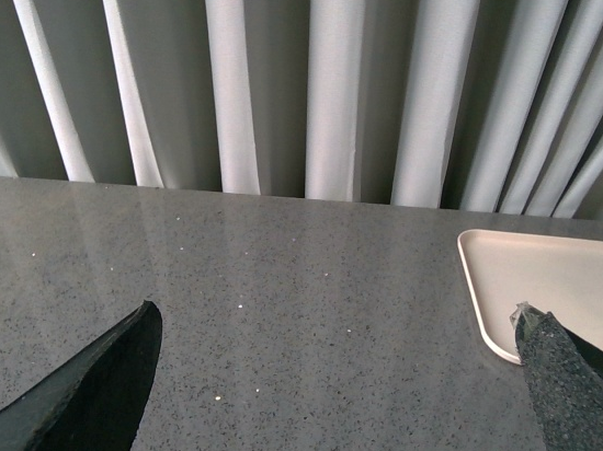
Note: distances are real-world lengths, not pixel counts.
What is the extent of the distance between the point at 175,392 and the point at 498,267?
1.290ft

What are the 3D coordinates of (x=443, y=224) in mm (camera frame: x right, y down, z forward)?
(199, -1, 617)

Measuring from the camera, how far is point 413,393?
37.2 cm

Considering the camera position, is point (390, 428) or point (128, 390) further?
point (390, 428)

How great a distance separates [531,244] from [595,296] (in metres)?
0.10

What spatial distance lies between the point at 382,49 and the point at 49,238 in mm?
493

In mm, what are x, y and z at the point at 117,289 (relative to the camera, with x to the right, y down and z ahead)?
(-202, 71, 477)

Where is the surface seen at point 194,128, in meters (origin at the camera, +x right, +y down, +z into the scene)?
(-0.163, -0.148, 0.663)

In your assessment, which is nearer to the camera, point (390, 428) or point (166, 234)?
point (390, 428)

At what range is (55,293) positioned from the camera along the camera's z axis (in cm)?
47.0

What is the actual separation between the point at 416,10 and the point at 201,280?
413 millimetres

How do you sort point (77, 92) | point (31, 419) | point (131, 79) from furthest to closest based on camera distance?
point (77, 92), point (131, 79), point (31, 419)

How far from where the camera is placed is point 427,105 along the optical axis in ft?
1.88

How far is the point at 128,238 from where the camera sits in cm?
56.6

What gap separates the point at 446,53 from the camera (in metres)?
0.53

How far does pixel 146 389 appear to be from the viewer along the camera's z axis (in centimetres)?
9.1

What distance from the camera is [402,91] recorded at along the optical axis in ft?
1.98

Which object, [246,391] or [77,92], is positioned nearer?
[246,391]

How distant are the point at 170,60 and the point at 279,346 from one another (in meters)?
0.41

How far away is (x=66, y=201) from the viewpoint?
25.39 inches

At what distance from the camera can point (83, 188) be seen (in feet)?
2.23

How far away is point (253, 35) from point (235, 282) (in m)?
0.30

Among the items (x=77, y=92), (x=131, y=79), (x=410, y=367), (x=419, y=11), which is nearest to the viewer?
(x=410, y=367)
